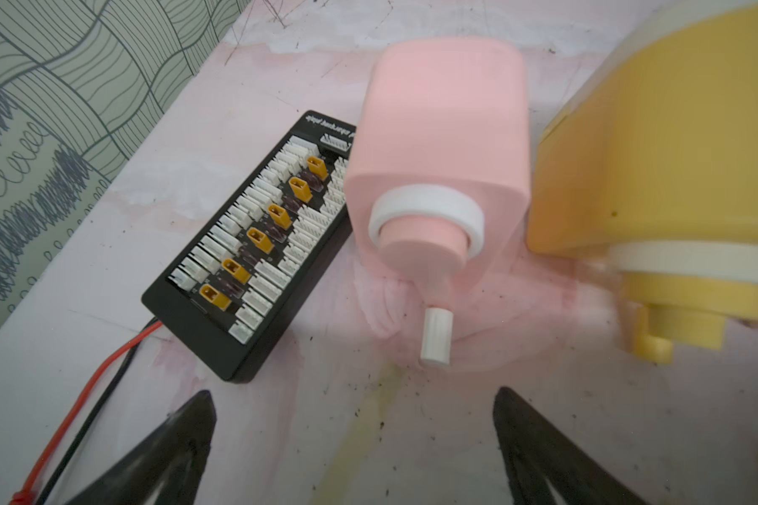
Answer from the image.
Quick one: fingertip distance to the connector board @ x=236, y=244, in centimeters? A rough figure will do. 9 centimeters.
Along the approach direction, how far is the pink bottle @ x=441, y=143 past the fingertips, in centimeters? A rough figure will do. 2 centimeters.
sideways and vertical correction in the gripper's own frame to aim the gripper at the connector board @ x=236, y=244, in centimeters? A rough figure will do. 6 centimeters to the left and 2 centimeters up.
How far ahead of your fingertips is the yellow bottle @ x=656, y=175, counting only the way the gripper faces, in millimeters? 9 millimeters.
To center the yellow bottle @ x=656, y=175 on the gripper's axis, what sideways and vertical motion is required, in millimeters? 76 millimeters to the right and 70 millimeters up.
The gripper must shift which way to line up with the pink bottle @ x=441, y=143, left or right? Right.
